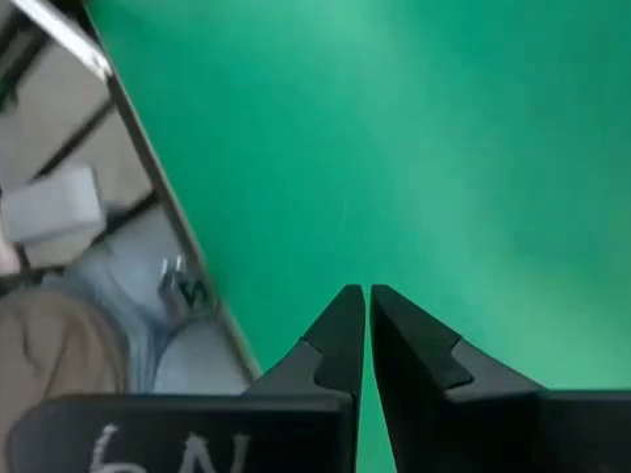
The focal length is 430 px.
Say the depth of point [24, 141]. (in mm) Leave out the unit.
2111

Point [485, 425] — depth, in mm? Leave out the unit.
46

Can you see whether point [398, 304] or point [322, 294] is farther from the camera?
point [322, 294]

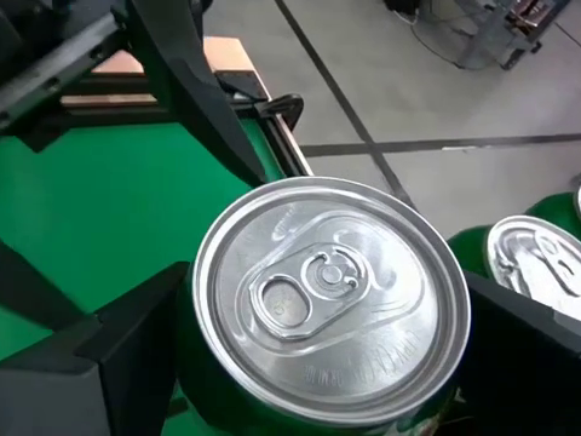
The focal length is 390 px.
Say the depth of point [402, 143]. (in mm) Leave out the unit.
2053

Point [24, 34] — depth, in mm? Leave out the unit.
123

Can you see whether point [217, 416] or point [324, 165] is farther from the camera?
point [324, 165]

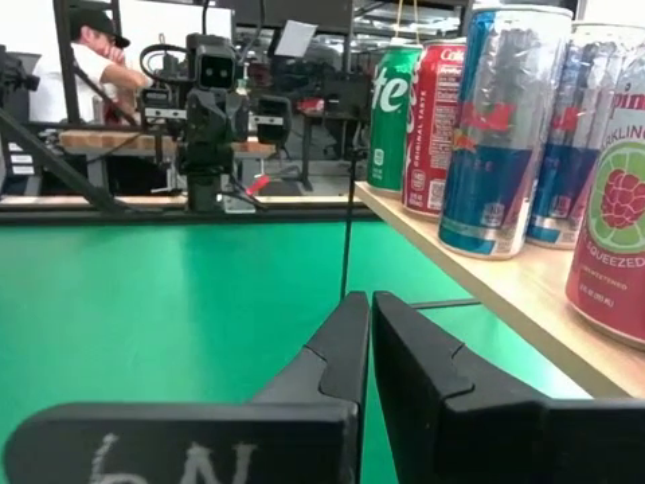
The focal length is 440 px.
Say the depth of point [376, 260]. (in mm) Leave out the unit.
693

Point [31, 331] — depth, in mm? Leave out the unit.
454

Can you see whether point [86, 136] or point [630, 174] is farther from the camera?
point [86, 136]

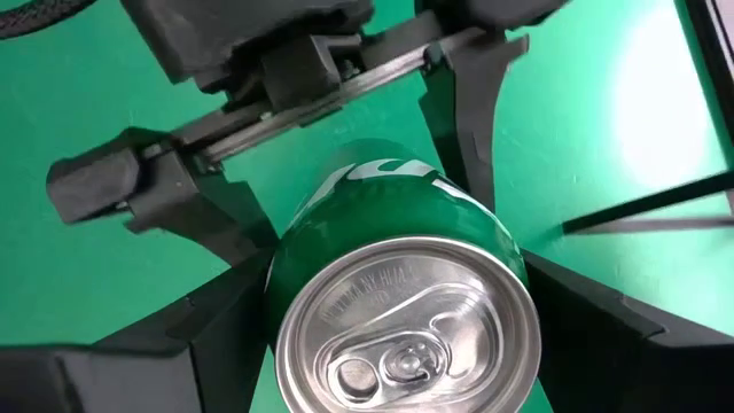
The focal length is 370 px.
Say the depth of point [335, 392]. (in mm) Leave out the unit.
81

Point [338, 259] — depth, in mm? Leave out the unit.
75

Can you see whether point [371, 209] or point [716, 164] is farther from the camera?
point [716, 164]

